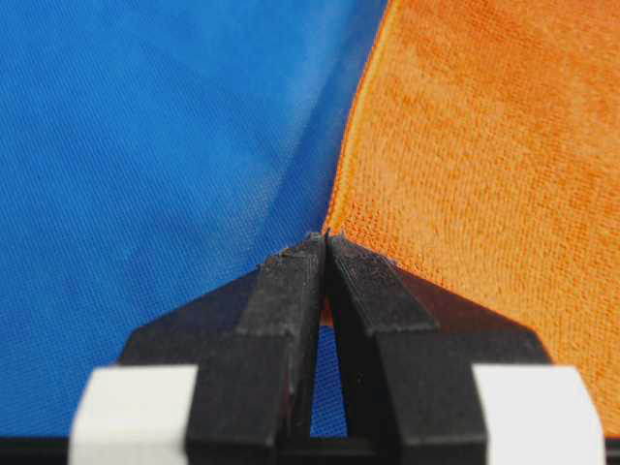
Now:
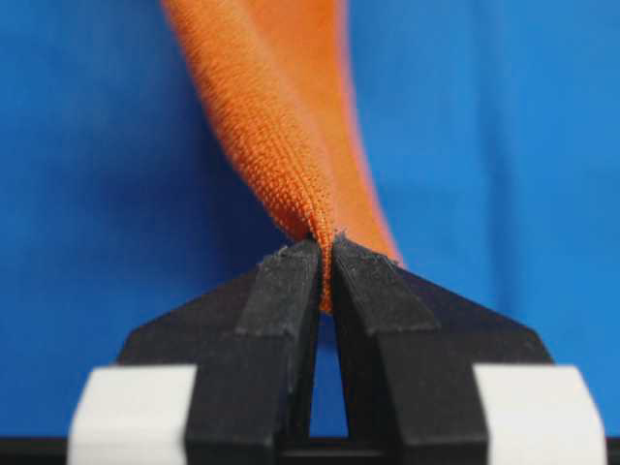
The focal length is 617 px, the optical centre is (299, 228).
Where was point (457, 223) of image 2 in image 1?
out of view
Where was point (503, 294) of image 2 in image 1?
out of view
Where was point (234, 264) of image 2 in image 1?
out of view
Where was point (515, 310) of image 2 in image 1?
out of view
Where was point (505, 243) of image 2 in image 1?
out of view
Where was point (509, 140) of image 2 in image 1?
out of view
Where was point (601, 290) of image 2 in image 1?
out of view
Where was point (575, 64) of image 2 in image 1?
out of view
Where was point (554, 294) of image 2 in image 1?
out of view
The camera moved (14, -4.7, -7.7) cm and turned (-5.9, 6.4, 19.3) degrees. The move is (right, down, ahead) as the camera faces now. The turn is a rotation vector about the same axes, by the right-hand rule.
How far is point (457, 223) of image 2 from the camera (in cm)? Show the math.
Same point in image 1: out of view, so can't triangulate
Depth ≈ 30.9 cm
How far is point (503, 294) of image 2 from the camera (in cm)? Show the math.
Same point in image 1: out of view, so can't triangulate
Depth ≈ 30.0 cm
